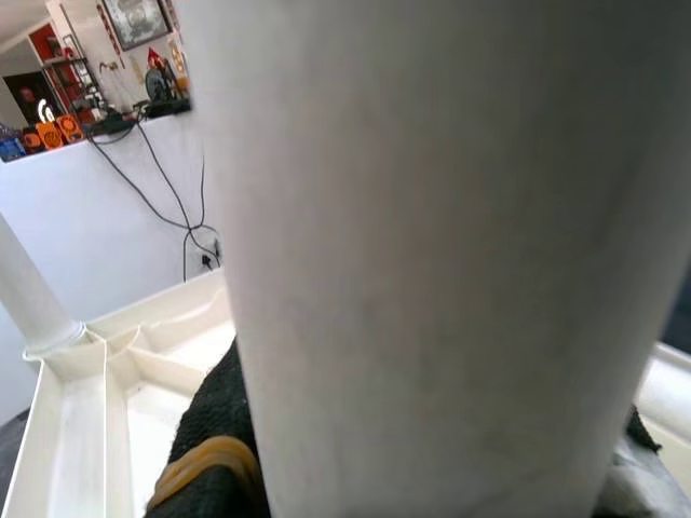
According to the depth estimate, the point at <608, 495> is 0.062 metres from the camera.
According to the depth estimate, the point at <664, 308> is 0.058 metres from the camera.
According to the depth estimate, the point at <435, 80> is 0.044 metres from the camera.
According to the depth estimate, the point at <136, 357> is 0.335 metres from the camera.
